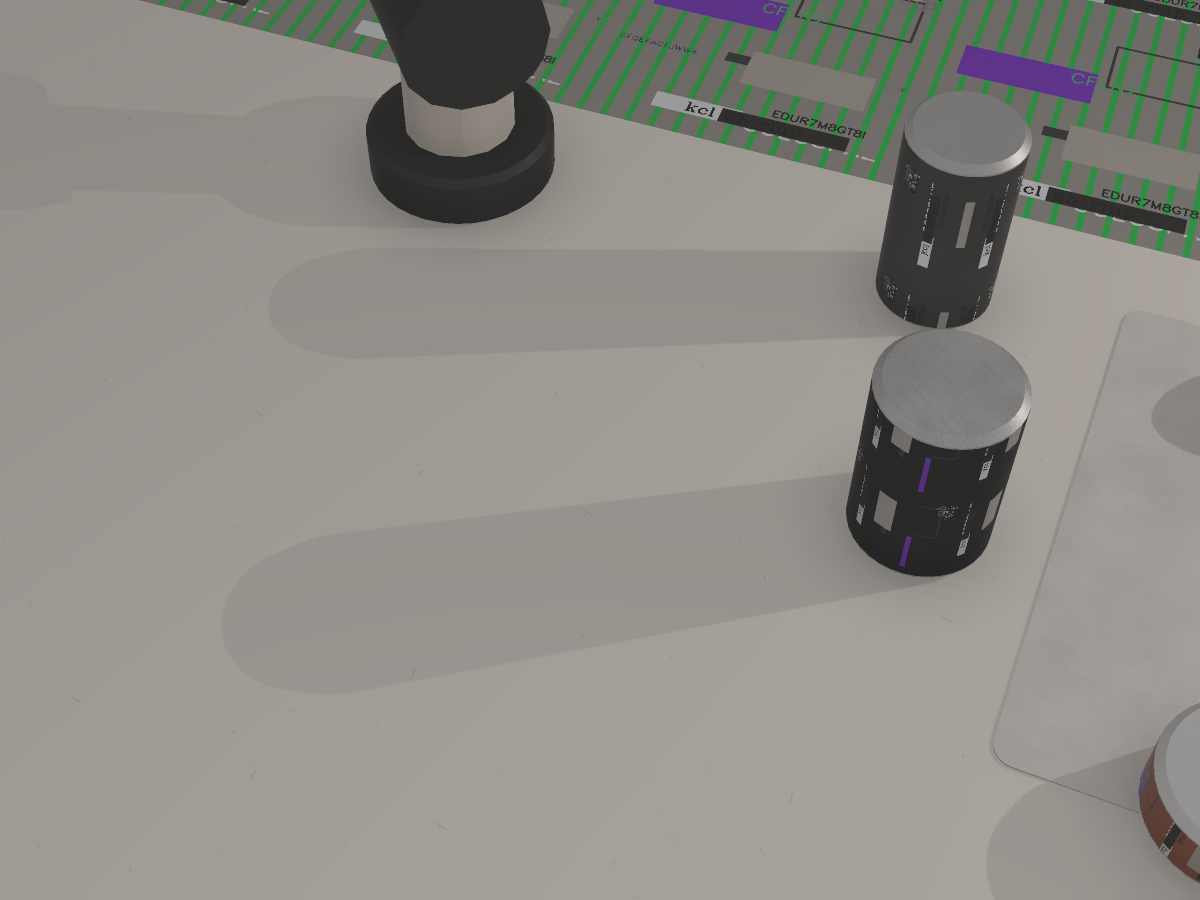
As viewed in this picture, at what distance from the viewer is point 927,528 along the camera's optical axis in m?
0.82

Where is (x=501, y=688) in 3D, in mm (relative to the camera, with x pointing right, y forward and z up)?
(-47, 812, -114)

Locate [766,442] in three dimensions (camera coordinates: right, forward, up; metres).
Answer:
(0.089, 0.908, 0.004)

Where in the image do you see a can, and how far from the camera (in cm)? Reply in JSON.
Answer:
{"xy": [951, 208], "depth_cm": 88.6}

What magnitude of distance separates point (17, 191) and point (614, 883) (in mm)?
570

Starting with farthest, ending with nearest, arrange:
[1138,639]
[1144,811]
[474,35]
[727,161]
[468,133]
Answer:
[727,161]
[468,133]
[474,35]
[1138,639]
[1144,811]

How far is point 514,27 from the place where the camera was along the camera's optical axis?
922mm

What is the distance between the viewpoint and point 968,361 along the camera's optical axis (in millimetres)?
798

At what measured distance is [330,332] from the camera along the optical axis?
0.96 m

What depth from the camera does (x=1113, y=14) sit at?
220.1cm

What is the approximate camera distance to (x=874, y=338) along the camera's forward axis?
95.6 cm

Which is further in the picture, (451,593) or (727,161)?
(727,161)

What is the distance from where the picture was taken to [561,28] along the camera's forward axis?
2175 millimetres

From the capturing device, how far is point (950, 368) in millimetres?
795

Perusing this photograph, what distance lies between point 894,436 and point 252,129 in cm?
49.1

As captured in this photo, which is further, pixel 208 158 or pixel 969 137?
pixel 208 158

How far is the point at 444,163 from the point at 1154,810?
52.7cm

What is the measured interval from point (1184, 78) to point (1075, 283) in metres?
1.28
